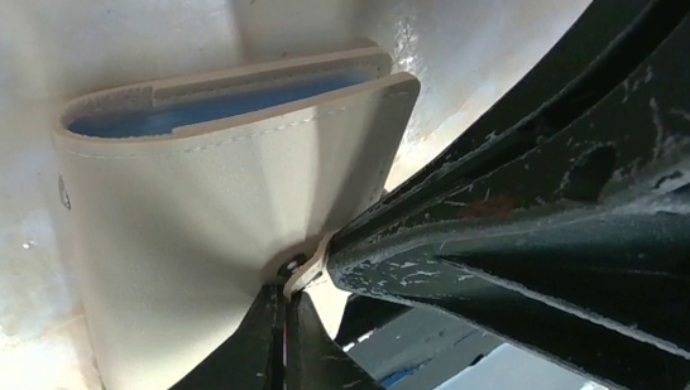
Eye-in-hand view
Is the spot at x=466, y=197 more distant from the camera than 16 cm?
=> No.
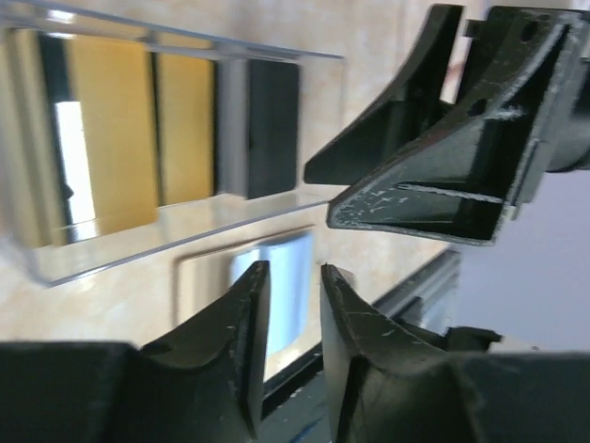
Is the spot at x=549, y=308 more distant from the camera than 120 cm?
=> No.
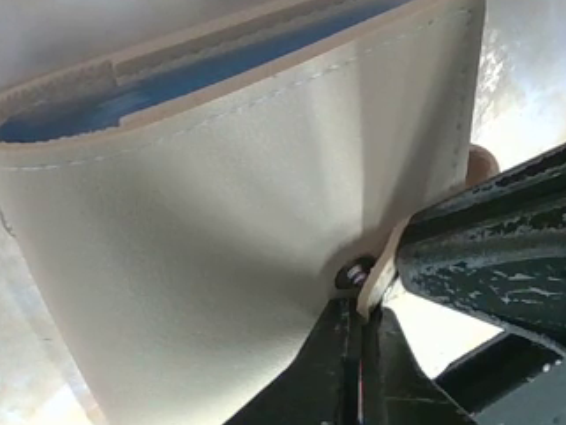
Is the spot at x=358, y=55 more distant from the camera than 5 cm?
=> Yes.
